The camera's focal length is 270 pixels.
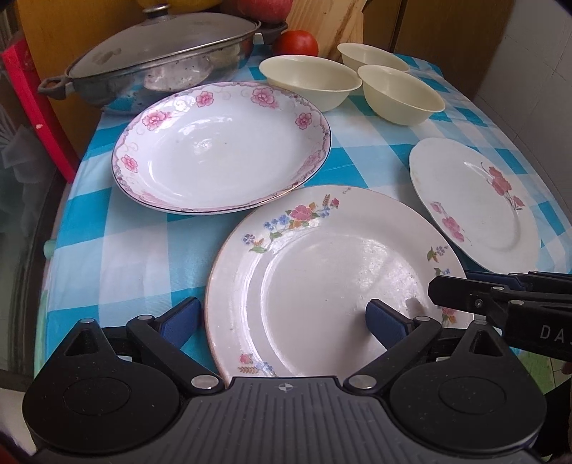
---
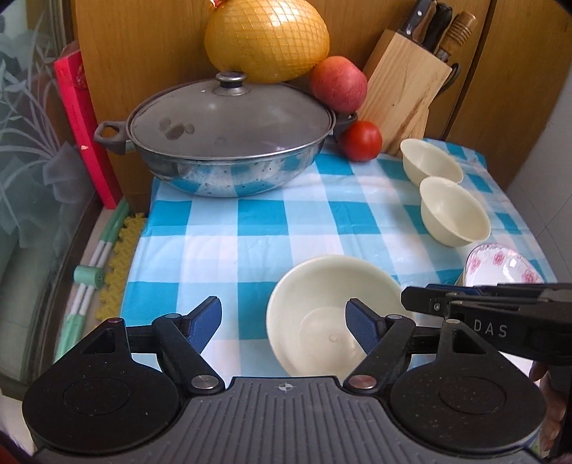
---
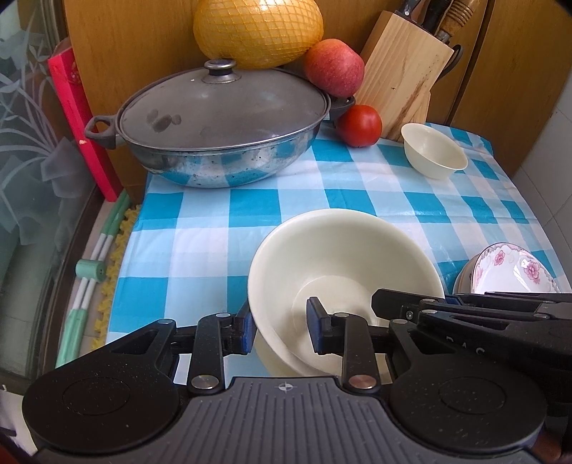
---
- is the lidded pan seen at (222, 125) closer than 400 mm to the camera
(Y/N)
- Y
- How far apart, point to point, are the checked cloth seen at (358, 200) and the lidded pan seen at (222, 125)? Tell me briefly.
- About 177 mm, straight-line.
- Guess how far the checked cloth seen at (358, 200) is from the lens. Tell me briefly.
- Looks like 310 mm.
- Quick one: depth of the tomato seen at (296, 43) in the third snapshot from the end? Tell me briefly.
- It's about 312 mm away.
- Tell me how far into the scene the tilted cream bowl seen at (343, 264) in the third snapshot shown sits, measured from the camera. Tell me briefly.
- Looks like 184 mm.
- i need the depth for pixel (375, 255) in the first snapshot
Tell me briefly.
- The depth is 176 mm.
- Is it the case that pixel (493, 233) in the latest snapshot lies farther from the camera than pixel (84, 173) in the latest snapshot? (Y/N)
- N
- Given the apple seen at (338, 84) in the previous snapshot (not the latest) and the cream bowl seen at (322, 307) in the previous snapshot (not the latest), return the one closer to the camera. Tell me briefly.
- The cream bowl.
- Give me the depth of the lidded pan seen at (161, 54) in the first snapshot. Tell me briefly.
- The lidded pan seen at (161, 54) in the first snapshot sits about 189 mm away.
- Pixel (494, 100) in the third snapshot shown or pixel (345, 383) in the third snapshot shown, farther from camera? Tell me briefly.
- Pixel (494, 100) in the third snapshot shown is more distant.
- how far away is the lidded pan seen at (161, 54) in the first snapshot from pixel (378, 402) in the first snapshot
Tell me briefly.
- Around 293 mm, point to point.
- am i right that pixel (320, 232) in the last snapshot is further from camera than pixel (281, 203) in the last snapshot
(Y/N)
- N
